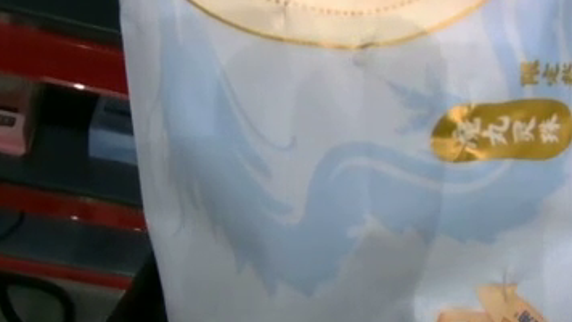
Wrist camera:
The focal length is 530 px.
- which one is more distant the spot at (110, 205) or the spot at (4, 305)
- The spot at (4, 305)
- the camera and the spot at (89, 321) less than 0.52 m apart? Reply YES or NO.
- NO
- ok so the spot at (32, 314) and the spot at (89, 195), which one is further away from the camera in this shot
- The spot at (32, 314)
- For this image, determine the depth of the spot at (4, 10).
- Around 0.355 m
- Distance of the spot at (63, 211) from the lens?
- Around 0.754 m
